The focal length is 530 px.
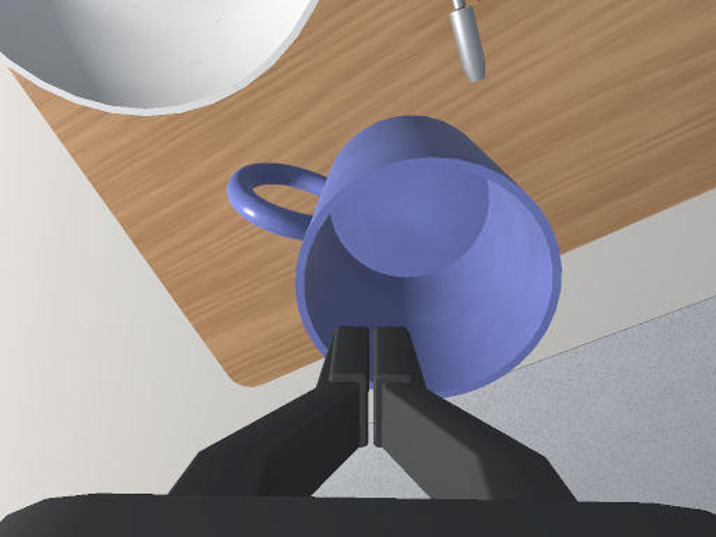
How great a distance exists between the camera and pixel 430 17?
0.25 metres

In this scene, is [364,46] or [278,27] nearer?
[278,27]

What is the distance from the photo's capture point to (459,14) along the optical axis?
236 millimetres

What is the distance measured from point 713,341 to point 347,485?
32.47 inches

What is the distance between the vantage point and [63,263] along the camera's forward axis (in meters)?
0.30

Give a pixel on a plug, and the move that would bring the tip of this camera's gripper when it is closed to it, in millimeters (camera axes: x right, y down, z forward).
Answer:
[467, 41], offset (47, -125, 116)

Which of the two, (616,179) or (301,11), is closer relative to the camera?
(301,11)

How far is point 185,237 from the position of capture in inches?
11.52

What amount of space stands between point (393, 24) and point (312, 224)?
0.13m

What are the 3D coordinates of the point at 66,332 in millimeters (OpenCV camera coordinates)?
(-177, 39, 320)

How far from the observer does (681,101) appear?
25.7 centimetres

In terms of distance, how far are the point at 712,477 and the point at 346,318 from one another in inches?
51.46

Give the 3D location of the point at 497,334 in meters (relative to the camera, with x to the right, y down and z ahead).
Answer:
(0.055, 0.026, 0.207)

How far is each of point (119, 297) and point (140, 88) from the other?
129mm

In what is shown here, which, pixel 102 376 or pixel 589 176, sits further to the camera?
pixel 102 376

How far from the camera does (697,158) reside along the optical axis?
267mm

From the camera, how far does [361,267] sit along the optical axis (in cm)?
28.5

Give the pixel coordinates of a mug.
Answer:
(417,249)

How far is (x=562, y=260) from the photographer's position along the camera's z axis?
292 millimetres
